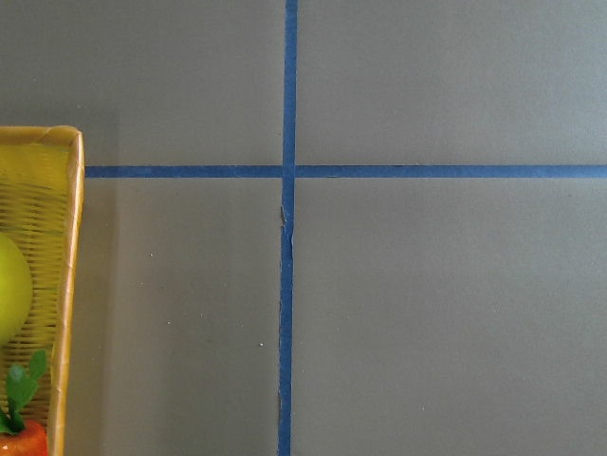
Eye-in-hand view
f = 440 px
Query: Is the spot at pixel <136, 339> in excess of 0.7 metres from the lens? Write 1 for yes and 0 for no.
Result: 0
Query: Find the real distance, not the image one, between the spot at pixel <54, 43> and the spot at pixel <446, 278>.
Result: 0.390 metres.
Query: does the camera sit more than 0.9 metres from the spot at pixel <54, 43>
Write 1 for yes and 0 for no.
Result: 0
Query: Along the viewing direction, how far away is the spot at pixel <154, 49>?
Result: 0.377 metres.
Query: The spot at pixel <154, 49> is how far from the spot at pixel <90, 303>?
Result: 0.221 metres.
